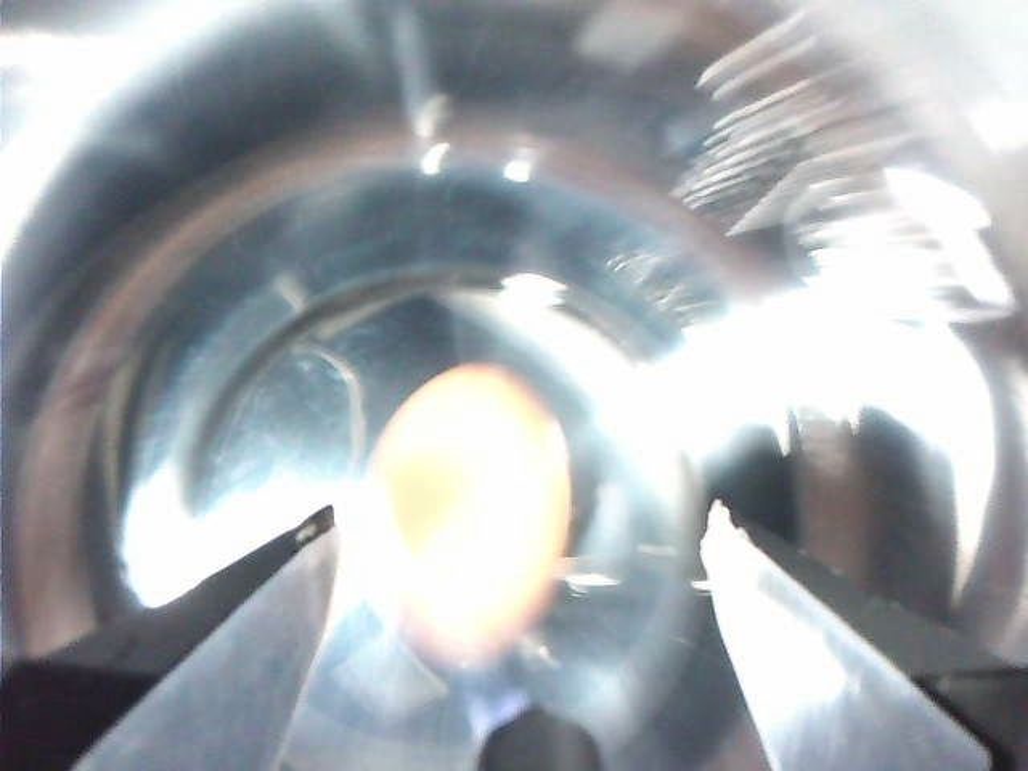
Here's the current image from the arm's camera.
Could you tell me the width of the small reddish-brown oval egg located at (469, 506)? Use centimetres.
=> Just about 5.6 cm.
Estimate the actual length of the small reddish-brown oval egg located at (469, 506). Use centimetres.
=> 7.9 cm end to end.
